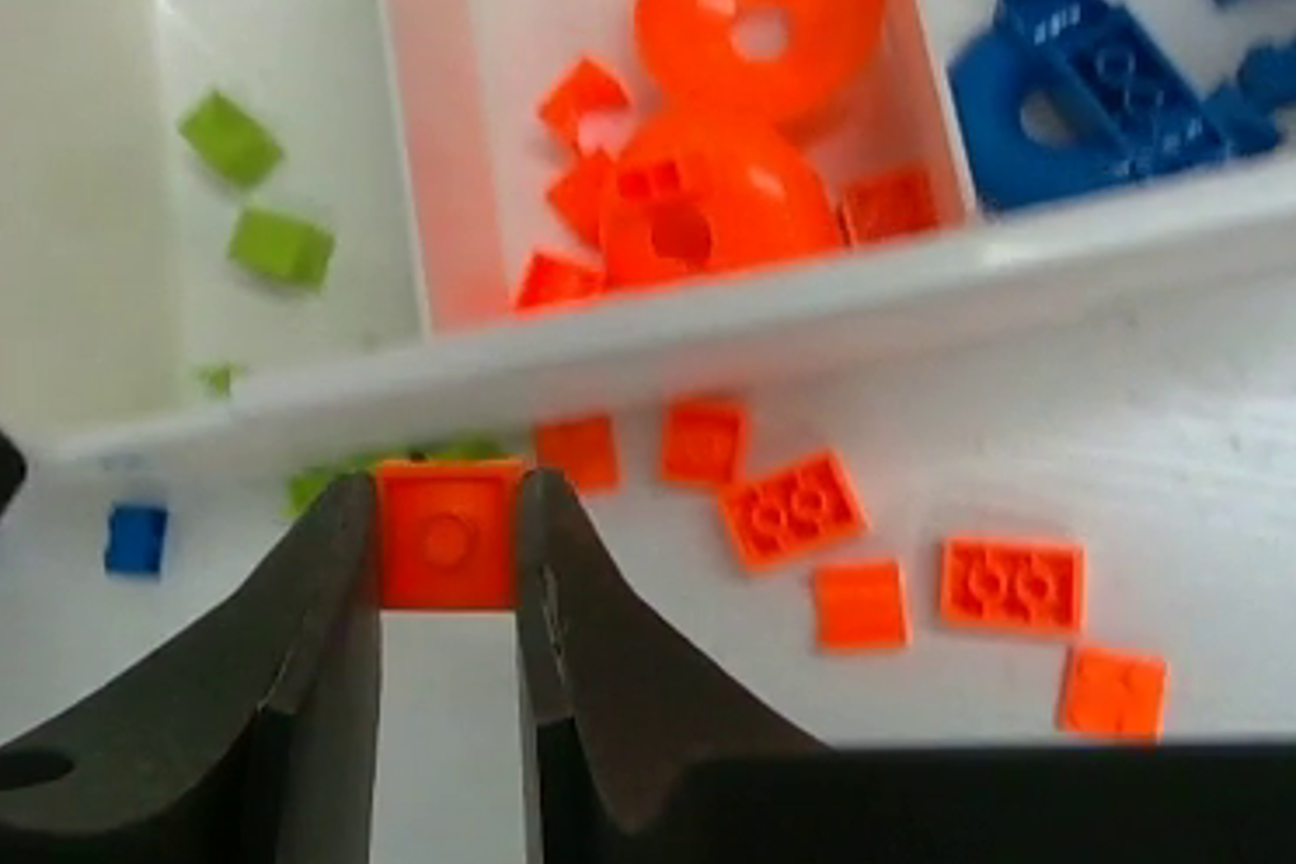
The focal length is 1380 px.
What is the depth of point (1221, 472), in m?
0.25
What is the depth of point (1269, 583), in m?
0.24
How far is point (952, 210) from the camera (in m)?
0.23
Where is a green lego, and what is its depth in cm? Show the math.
Position in the image: (221, 130)
Endpoints: (195, 107), (264, 176)
Apparent size = √((264 - 195)² + (176 - 107)²) = 98 px
True size ≈ 2.2 cm
Distance from the camera = focal length · true size / apparent size = 1380 · 2.2 / 98 = 31.0 cm
